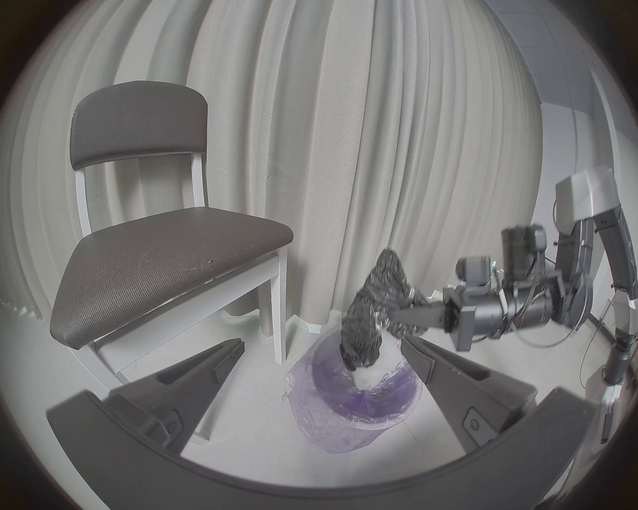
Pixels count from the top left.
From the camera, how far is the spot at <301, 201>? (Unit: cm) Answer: 49.3 cm
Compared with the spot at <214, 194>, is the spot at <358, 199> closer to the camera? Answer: no
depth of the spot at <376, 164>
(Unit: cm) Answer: 45.7 cm
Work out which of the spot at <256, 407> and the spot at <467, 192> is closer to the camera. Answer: the spot at <256, 407>
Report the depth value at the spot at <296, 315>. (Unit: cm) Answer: 71.0 cm
